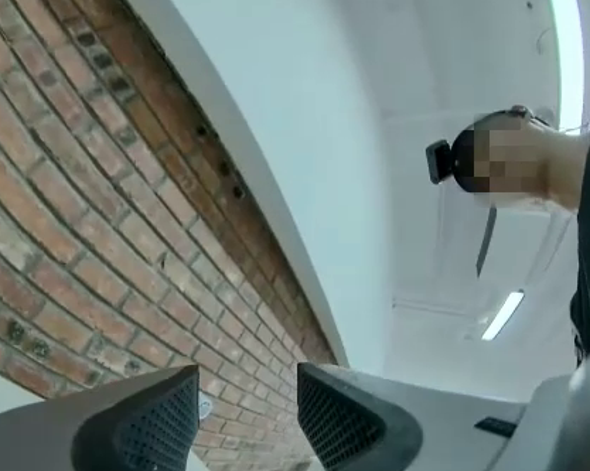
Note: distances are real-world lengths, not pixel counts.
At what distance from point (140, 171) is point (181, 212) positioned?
0.125 meters

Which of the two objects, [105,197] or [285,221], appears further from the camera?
[285,221]

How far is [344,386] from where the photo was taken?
66mm

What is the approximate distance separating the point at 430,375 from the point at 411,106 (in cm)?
441.2

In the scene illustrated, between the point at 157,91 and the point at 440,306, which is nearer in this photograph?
the point at 157,91

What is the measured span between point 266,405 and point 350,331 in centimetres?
59.9

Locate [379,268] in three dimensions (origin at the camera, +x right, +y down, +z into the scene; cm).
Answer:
(70.1, 25.4, 174.4)

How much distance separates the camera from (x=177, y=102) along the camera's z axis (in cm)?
41.3

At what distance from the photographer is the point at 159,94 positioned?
37.3 centimetres

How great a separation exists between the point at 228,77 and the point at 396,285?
3161mm

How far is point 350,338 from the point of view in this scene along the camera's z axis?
114.5cm

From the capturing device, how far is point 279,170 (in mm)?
506

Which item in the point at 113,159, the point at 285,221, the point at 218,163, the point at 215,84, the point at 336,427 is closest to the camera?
the point at 336,427

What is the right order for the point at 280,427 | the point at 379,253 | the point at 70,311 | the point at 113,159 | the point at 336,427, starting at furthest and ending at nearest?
the point at 379,253, the point at 280,427, the point at 113,159, the point at 70,311, the point at 336,427

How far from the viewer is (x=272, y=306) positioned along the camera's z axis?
72.8 centimetres

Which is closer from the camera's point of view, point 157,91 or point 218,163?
point 157,91

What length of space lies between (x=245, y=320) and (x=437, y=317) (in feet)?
10.843

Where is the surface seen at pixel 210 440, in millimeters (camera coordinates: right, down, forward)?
(-243, 664, 467)

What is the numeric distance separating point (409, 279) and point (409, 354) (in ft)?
5.924

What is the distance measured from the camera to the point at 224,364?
53.5 centimetres

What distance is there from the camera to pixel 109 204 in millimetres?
299

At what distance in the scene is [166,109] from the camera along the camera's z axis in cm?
39.1

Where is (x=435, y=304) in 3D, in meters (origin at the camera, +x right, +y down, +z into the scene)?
(2.037, 0.918, 2.813)
